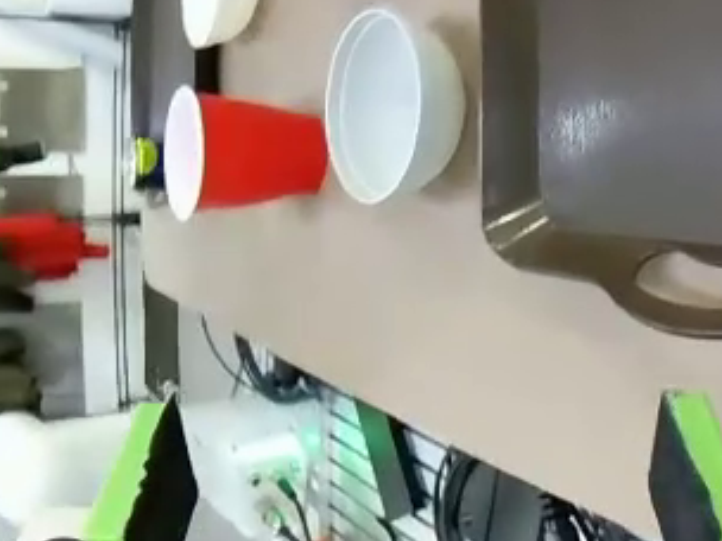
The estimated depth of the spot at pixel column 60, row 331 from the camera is 413.4 cm.
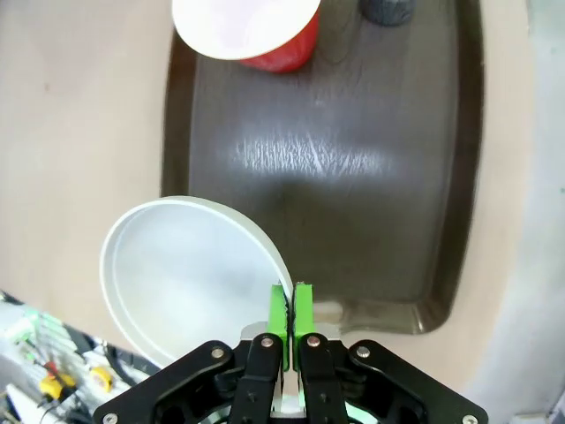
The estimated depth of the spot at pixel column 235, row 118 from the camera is 28.7 cm.
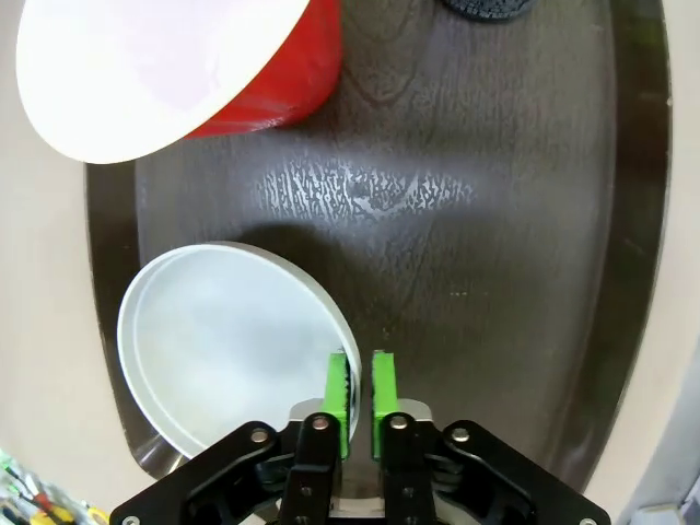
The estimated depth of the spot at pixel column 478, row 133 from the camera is 16.4 cm.
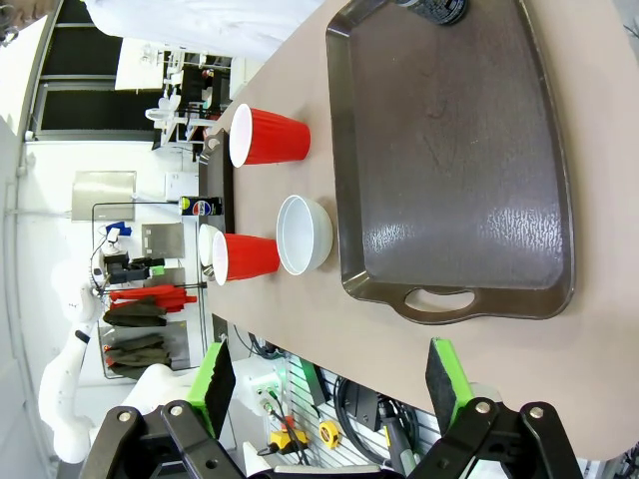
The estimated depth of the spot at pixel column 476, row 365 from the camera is 30.7 cm.
